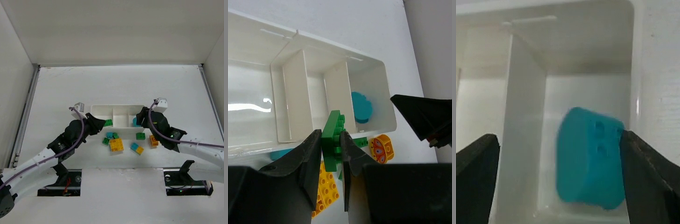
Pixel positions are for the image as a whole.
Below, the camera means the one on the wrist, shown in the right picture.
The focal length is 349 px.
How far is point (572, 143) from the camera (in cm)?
23.1
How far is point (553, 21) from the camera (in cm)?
21.8
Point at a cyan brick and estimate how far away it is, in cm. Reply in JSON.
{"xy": [589, 159], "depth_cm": 22.4}
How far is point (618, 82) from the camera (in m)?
0.27
